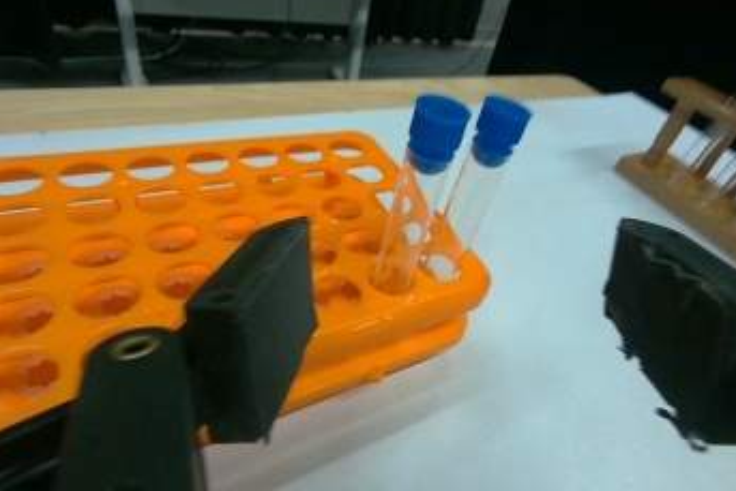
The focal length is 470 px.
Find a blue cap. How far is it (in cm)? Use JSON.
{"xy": [505, 116], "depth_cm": 14.4}
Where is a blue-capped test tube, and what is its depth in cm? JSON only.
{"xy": [443, 114], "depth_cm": 12.8}
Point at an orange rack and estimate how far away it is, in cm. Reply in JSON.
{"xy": [104, 230], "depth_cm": 16.2}
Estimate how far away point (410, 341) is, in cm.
18.7
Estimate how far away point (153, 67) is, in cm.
160.1
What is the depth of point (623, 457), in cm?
19.6
